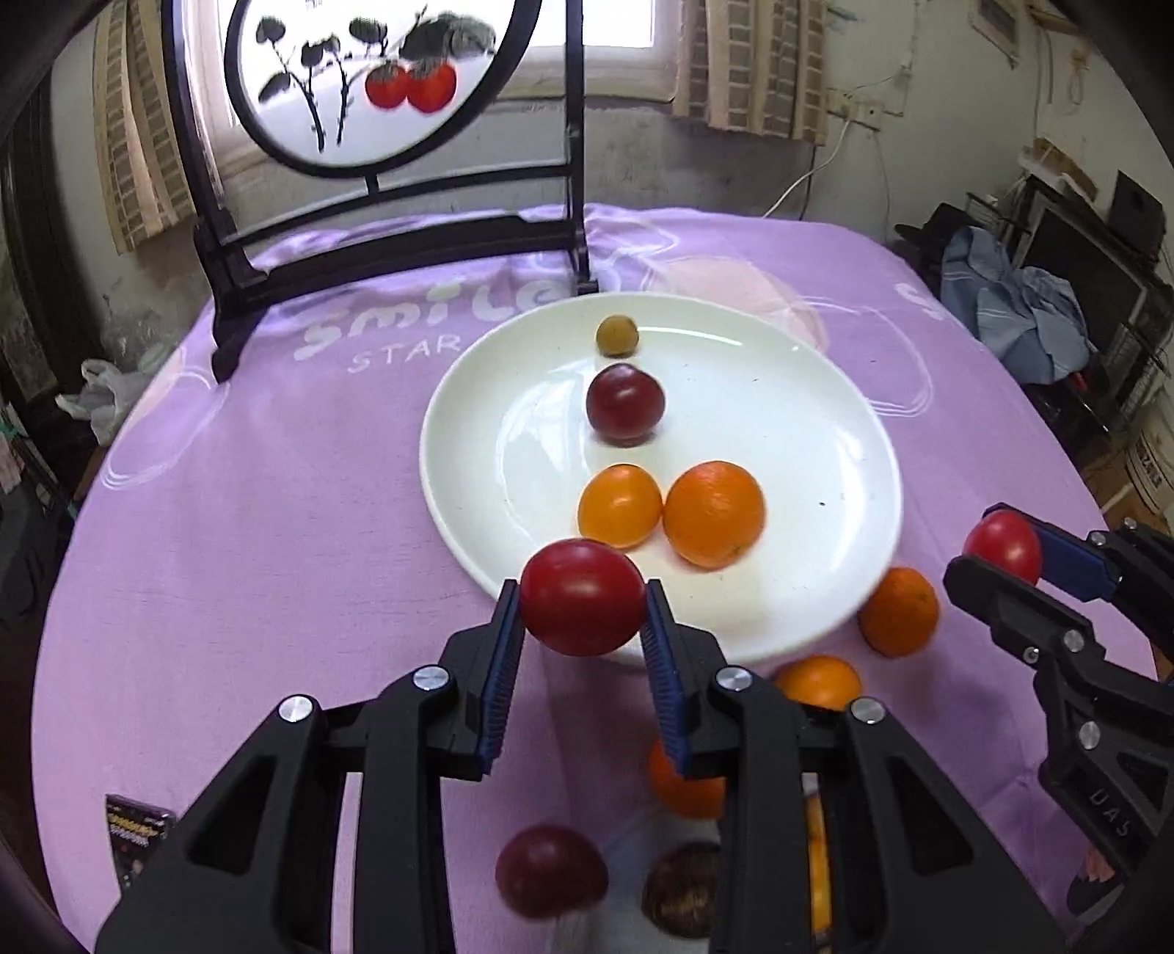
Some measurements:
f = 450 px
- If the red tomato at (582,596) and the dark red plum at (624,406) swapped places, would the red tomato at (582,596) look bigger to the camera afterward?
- no
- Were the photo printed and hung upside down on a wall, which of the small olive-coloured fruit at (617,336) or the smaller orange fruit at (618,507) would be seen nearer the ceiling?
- the smaller orange fruit
